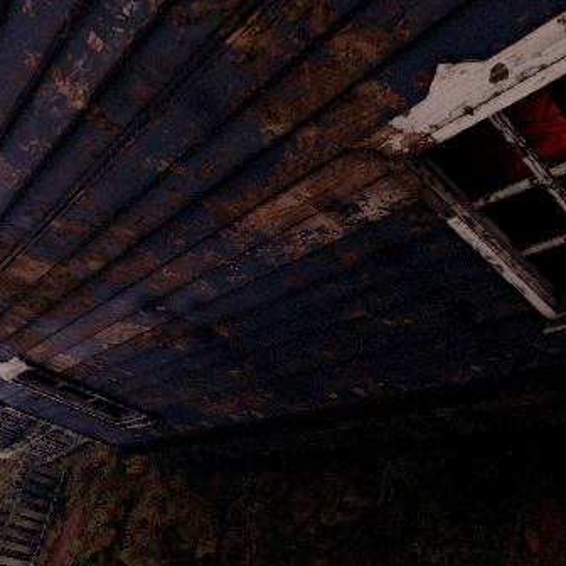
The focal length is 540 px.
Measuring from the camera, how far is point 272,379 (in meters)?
4.88

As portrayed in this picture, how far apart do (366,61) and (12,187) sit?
91.3 inches

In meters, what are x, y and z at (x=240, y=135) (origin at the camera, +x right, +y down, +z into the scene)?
(-0.17, -0.67, 2.48)

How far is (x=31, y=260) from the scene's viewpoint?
4.08 metres

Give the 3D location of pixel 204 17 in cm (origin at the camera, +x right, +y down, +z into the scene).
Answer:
(-27, -98, 205)

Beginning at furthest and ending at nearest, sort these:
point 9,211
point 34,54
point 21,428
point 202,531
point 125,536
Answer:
point 21,428 → point 125,536 → point 202,531 → point 9,211 → point 34,54

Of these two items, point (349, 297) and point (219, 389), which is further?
point (219, 389)

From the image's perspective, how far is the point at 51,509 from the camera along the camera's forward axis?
12756mm

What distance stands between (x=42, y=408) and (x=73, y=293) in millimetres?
3980

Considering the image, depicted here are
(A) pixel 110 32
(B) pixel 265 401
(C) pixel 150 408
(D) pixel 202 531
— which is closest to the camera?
(A) pixel 110 32

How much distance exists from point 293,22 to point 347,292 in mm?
1732

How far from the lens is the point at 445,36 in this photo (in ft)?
5.89

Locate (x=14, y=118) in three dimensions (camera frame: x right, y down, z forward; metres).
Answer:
(-1.27, -0.80, 2.84)

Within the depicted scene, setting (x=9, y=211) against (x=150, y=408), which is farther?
(x=150, y=408)

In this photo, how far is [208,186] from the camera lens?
9.30 feet

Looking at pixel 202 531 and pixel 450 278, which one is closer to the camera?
pixel 450 278

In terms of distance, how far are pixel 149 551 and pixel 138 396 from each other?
12.8ft

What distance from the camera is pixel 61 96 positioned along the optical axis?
8.60ft

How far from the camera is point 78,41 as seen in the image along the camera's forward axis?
233 centimetres

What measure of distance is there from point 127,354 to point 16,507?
9143 millimetres

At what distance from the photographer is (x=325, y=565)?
595 cm

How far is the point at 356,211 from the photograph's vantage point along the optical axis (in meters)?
2.68

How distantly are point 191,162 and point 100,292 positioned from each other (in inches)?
73.4
